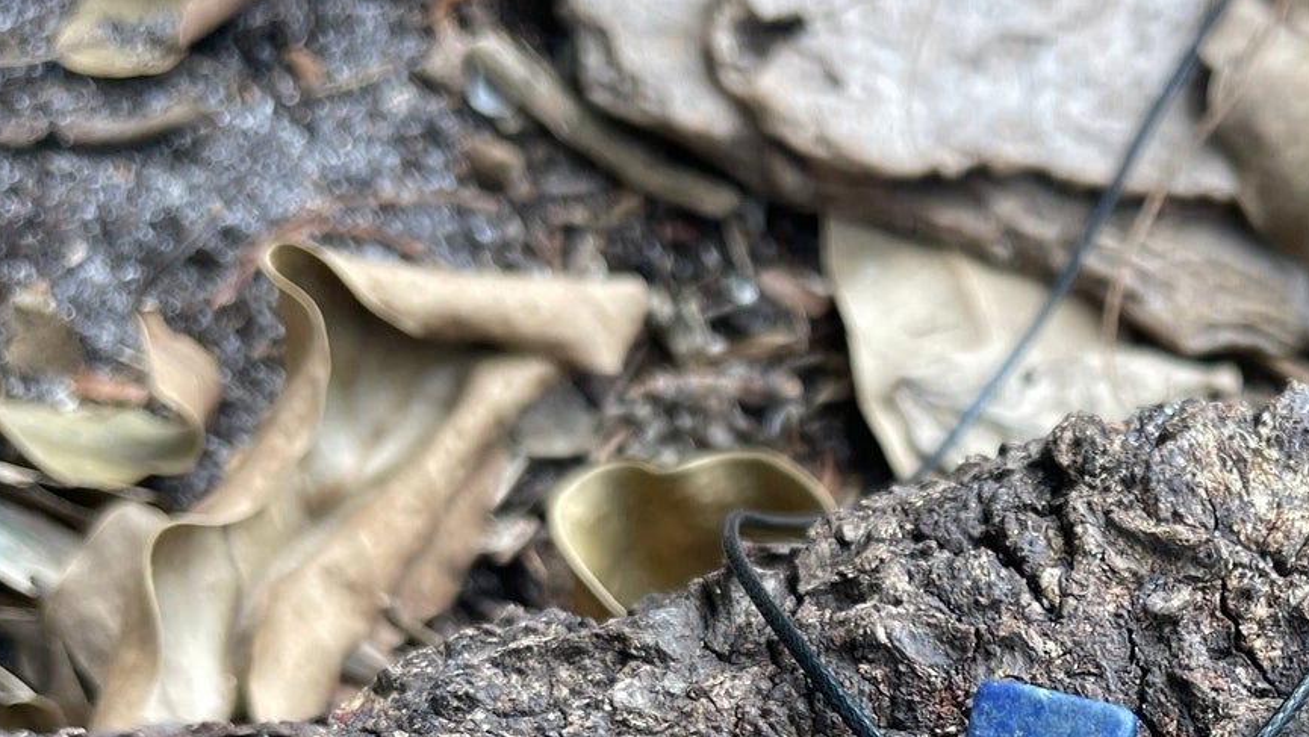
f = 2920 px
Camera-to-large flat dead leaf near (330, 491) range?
0.249m.
